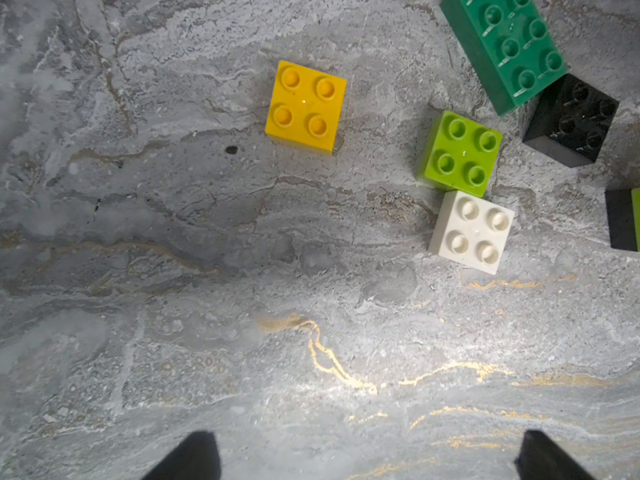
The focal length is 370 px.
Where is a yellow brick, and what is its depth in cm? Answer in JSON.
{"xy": [306, 106], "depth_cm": 16.7}
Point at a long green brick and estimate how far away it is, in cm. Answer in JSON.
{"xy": [497, 22], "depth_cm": 17.2}
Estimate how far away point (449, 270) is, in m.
0.20
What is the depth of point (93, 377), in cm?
18.4
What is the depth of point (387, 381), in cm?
20.2
